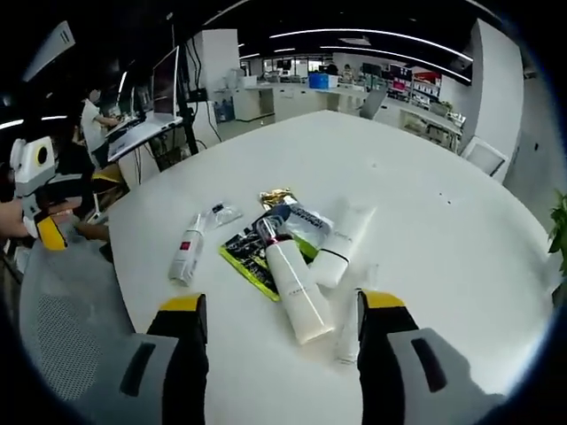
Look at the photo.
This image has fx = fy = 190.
**Tell which is farther away: the white tube located at <341, 248> or the gold packet located at <279, 197>.**
the gold packet

**the depth at the green sachet located at <241, 264>?**
approximately 243 millimeters

**How far does the white tube located at <341, 248> sit from the large white bottle located at <297, 283>?**
approximately 79 millimeters

**Between the dark sachet located at <297, 220> and the small red-labelled bottle located at <188, 257>, which is further from where the shot was taken?**
the dark sachet

